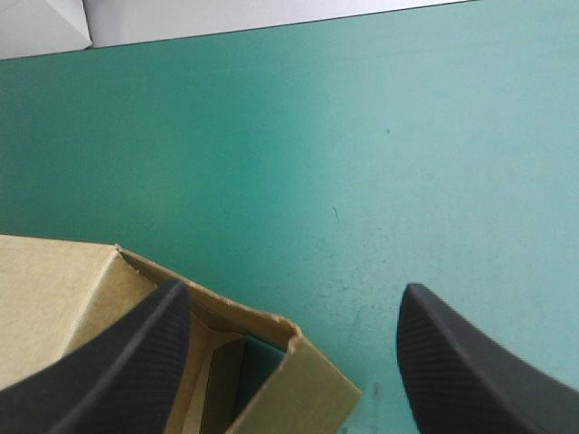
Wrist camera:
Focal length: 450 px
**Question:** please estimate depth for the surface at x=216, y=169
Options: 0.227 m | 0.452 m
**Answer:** 0.452 m

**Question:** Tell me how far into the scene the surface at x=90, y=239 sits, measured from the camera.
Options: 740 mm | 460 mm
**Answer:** 460 mm

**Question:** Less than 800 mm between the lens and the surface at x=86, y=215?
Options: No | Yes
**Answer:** Yes

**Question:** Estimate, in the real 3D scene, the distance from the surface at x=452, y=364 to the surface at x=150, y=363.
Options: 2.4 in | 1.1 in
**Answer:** 2.4 in

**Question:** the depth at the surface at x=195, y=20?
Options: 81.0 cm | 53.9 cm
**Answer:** 53.9 cm

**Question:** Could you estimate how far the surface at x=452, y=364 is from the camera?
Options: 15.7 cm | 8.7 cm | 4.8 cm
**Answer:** 8.7 cm

